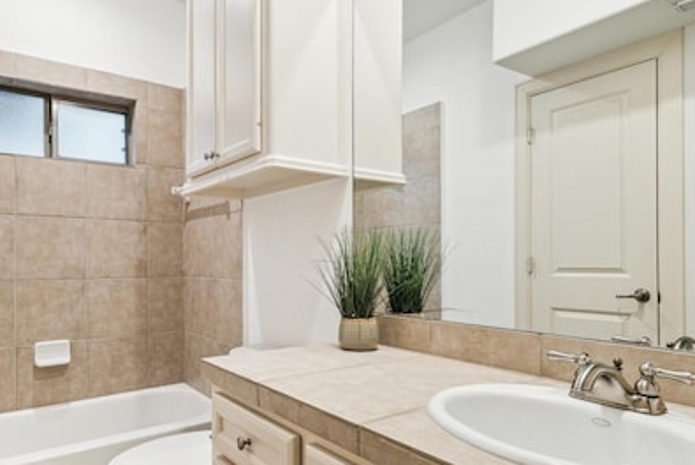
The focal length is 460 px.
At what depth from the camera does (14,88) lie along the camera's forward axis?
242 cm

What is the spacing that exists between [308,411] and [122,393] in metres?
2.22

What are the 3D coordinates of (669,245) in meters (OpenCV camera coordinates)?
(0.62, 0.03, 0.97)

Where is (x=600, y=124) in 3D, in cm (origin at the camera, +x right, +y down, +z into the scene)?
(54, -23, 109)

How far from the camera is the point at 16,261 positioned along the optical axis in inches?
89.7

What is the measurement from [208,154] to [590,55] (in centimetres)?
120

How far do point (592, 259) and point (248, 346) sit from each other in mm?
1368

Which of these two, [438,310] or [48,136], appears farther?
[48,136]

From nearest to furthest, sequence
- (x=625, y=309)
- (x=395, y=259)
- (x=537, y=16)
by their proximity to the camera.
(x=625, y=309), (x=537, y=16), (x=395, y=259)

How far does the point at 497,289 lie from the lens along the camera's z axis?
1255 millimetres

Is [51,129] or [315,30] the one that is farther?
[51,129]

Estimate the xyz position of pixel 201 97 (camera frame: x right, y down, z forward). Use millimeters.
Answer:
(-573, -515, 1781)

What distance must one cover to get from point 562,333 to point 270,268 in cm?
120

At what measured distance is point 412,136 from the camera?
152 centimetres

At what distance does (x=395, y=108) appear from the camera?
1571mm

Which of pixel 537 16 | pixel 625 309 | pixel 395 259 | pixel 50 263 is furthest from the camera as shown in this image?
pixel 50 263

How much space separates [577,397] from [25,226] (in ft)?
8.53

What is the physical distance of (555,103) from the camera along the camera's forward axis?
46.1 inches

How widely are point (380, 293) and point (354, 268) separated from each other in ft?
0.39

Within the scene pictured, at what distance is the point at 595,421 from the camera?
0.85 m

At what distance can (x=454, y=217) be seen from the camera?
1384 mm

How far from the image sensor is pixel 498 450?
63 centimetres

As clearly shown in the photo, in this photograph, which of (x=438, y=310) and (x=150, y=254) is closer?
(x=438, y=310)
